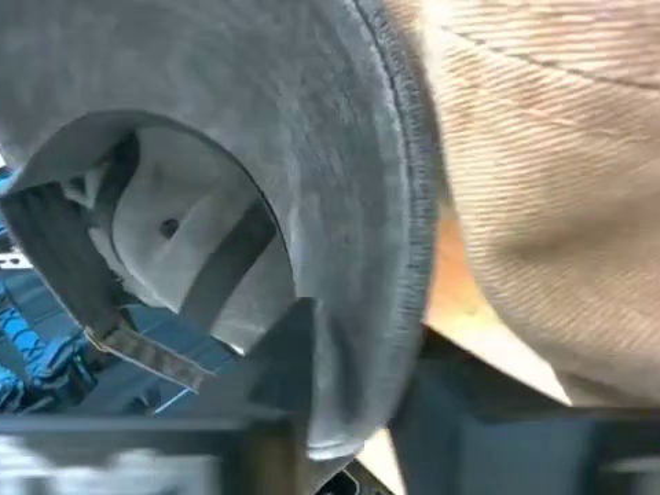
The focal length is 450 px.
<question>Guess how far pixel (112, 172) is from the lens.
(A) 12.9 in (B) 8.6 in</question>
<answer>B</answer>
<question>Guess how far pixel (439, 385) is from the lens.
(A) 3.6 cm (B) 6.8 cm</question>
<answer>B</answer>
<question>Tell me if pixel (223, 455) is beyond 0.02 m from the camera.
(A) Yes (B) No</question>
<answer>A</answer>
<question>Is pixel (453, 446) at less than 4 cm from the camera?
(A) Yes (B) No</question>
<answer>B</answer>
